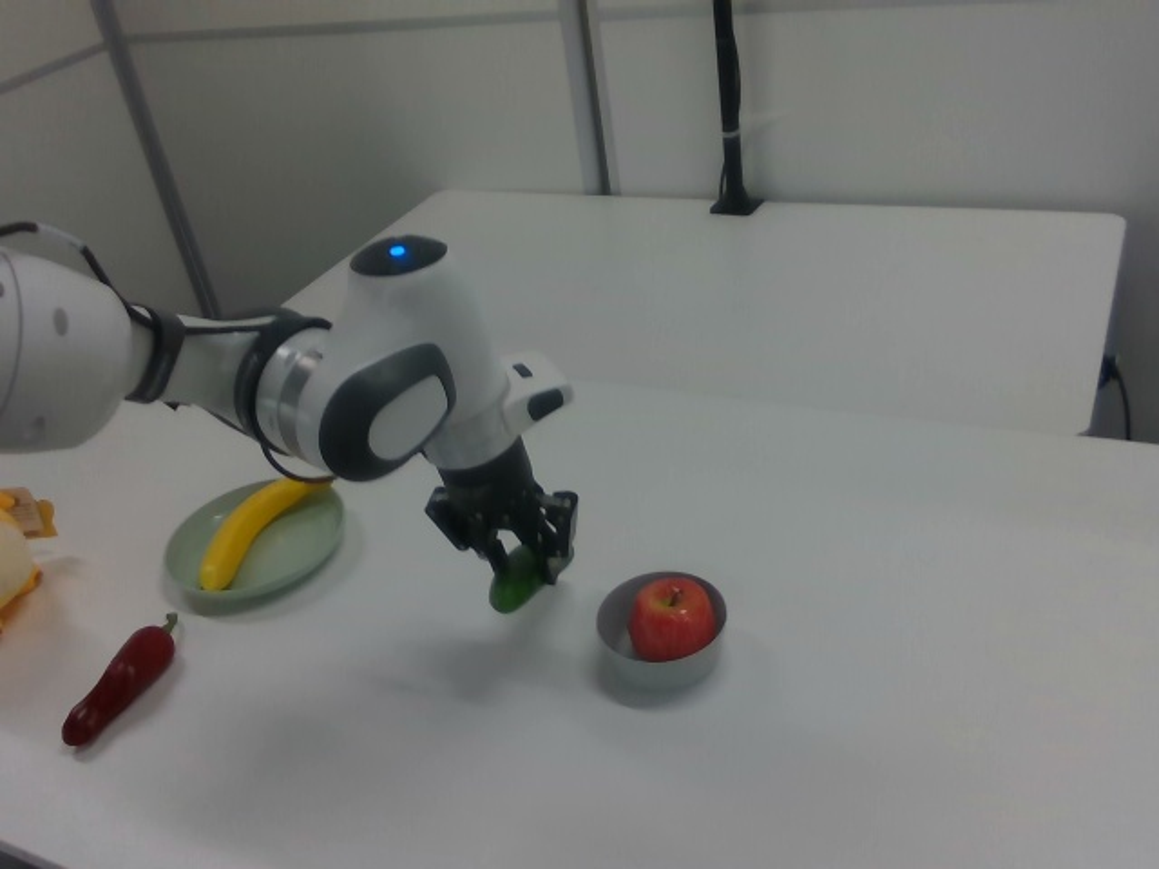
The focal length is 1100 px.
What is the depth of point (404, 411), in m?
0.76
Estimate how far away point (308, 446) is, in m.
0.75
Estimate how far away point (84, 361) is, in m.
0.57
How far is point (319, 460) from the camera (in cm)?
75.1
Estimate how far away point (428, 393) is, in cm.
76.9
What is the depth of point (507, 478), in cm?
89.0
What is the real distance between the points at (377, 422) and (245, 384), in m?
0.11
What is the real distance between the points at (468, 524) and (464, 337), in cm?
25.0
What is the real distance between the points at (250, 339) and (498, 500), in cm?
23.5
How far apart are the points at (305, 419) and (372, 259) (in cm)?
12.3
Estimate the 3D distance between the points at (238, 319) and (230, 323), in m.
0.01
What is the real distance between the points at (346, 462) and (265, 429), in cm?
7.4
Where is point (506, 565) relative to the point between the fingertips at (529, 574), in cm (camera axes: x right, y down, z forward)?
-2.2, -0.8, 0.5
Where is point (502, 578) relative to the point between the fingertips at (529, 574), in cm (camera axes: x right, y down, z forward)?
-2.5, 0.3, -0.2
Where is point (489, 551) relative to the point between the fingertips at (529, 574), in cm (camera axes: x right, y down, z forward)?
-3.5, -2.4, -2.5
